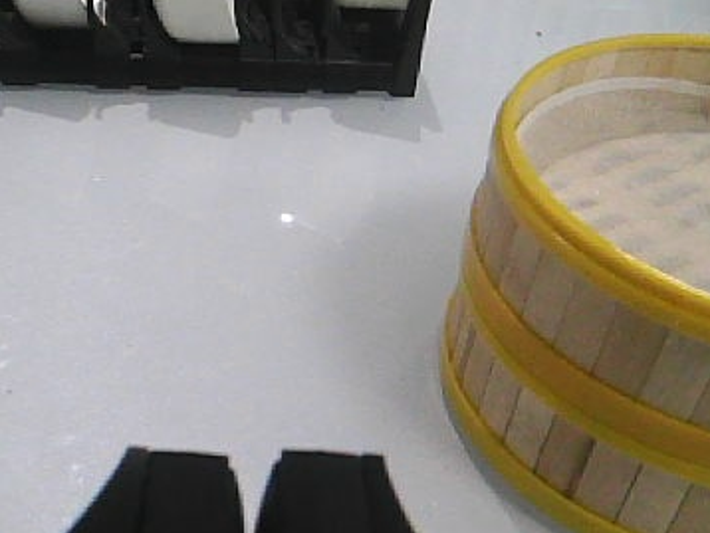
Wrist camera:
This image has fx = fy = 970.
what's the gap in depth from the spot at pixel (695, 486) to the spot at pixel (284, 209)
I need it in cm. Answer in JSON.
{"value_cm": 19.7}
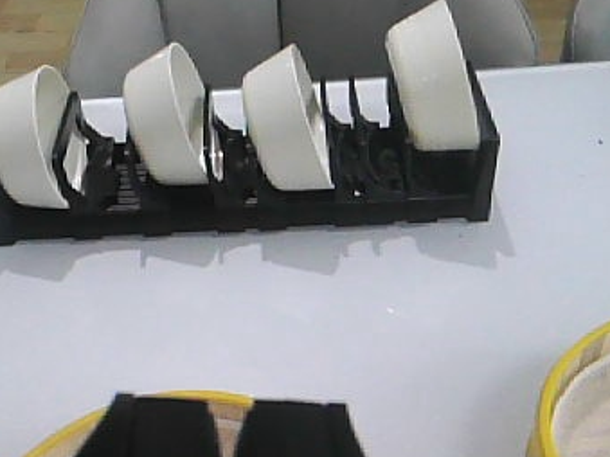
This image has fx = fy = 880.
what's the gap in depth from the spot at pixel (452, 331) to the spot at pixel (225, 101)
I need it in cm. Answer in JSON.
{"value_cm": 23.0}
